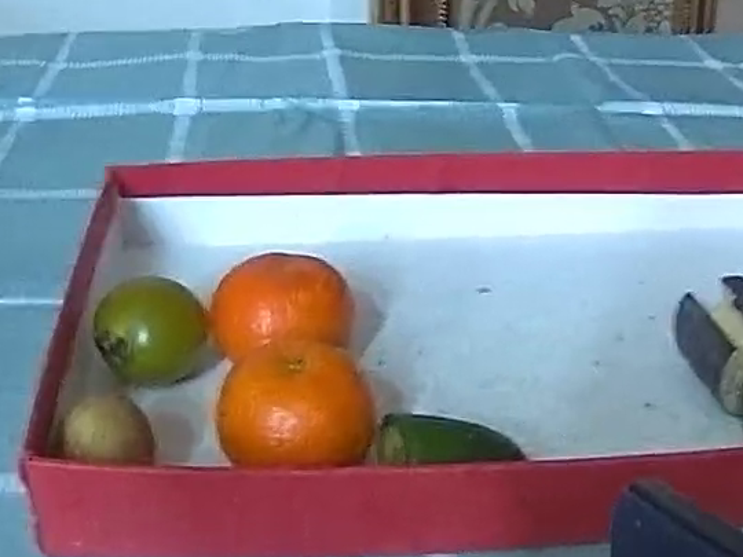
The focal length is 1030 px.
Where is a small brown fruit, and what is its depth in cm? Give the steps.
Location: (108, 431)
Edge pixels: (61, 429), (152, 429)
Apparent span = 152 - 61 = 91 px
Real span ≈ 2.4 cm
Distance from the camera = focal length · real span / apparent span = 1030 · 2.4 / 91 = 27.2 cm
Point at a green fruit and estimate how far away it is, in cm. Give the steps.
Location: (149, 328)
Edge pixels: (91, 341), (208, 325)
Apparent span = √((208 - 91)² + (341 - 325)²) = 118 px
Real span ≈ 3.7 cm
Distance from the camera = focal length · real span / apparent span = 1030 · 3.7 / 118 = 32.3 cm
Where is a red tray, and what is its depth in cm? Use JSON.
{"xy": [442, 517], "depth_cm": 24.5}
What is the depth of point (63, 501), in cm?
24.3
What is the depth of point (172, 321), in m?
0.31
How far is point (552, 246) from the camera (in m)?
0.40
